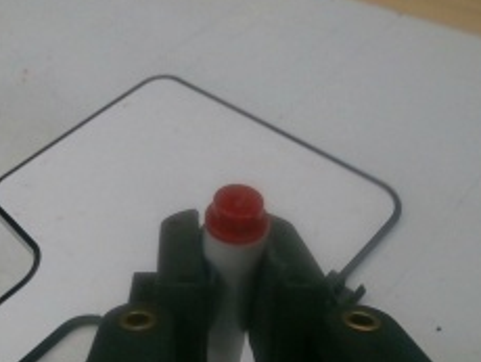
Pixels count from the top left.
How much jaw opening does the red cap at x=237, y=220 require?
0.011 m wide.
